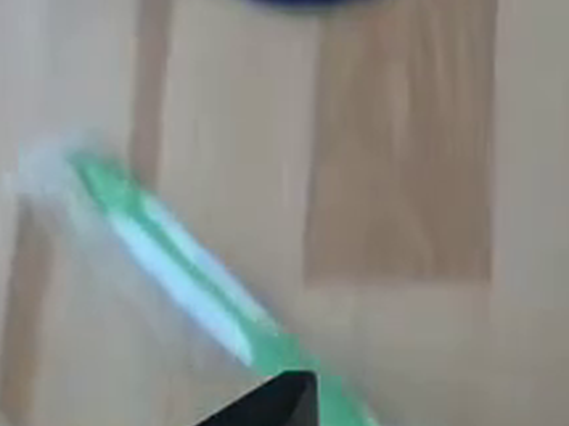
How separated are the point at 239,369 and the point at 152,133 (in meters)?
0.068

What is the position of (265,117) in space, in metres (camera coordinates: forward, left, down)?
(0.219, 0.004, -0.023)

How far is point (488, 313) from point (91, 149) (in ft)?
0.389

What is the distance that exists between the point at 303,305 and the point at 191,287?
3.0cm

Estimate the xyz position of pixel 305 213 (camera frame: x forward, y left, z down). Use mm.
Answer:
(207, -6, 0)

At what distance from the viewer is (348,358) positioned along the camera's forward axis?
0.192m

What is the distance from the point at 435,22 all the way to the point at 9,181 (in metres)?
0.125

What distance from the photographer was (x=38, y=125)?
0.829 ft

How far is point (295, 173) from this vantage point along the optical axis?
211 millimetres

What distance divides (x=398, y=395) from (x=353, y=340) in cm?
1.7

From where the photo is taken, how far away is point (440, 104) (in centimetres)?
19.7

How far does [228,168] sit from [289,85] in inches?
0.99

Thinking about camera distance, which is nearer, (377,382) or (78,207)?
(377,382)

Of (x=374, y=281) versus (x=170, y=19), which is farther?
(x=170, y=19)

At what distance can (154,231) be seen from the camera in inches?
8.78

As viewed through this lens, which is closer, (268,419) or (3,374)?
(268,419)

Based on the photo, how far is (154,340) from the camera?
218 millimetres

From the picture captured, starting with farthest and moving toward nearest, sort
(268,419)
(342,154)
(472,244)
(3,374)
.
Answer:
(3,374)
(342,154)
(472,244)
(268,419)

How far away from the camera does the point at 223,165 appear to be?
221 millimetres

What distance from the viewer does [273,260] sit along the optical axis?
20.7 cm

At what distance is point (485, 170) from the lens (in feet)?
0.616

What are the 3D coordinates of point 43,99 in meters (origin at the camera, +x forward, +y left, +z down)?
(0.254, 0.064, -0.031)

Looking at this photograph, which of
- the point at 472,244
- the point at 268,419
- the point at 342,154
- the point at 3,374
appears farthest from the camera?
the point at 3,374
